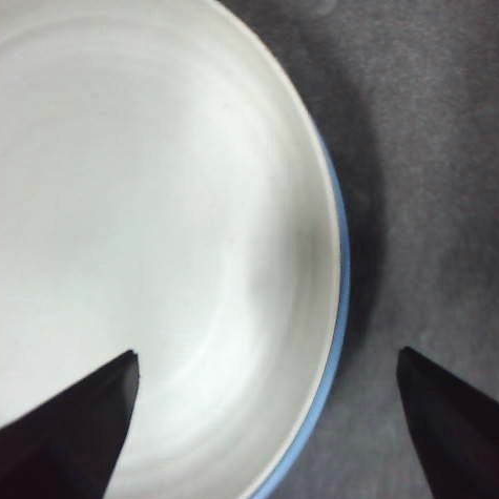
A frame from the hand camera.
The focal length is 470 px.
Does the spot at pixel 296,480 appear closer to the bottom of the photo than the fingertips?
Yes.

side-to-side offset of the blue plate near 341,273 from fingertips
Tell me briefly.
My estimate is 2.3 centimeters to the right.

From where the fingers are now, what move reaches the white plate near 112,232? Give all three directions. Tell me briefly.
The move is 6.4 centimeters to the left, 0.8 centimeters up and 8.1 centimeters forward.

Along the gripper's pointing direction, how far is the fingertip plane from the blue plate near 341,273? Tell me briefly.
3.4 centimeters along the approach axis.

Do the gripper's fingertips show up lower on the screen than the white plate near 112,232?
Yes.

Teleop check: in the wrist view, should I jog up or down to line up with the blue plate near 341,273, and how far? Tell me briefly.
Nudge it 1.1 centimeters up.

